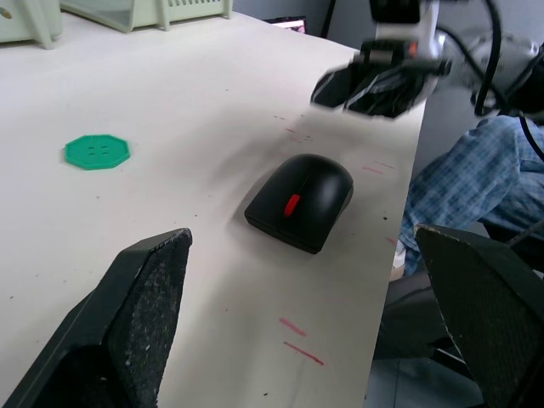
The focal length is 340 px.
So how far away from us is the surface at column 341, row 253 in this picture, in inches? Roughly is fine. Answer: 9 inches
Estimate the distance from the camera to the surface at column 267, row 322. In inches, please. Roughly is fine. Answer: 7 inches
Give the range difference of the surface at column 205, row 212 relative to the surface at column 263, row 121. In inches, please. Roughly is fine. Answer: -5 inches
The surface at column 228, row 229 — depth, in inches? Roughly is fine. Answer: 9 inches
